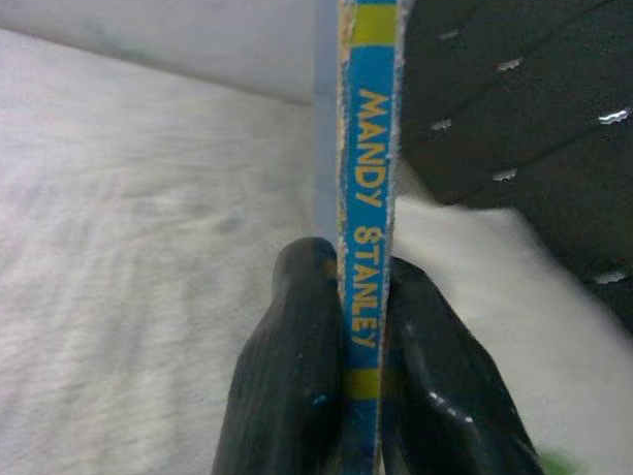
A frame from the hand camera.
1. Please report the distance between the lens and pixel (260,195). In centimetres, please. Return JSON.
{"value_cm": 81.9}
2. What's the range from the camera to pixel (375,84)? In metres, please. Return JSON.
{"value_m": 0.063}
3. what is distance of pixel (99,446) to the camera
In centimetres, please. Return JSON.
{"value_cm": 37.8}
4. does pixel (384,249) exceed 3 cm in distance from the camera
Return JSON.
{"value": true}
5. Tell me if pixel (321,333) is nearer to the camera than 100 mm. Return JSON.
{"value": true}
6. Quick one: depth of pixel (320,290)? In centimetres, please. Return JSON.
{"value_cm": 7.3}
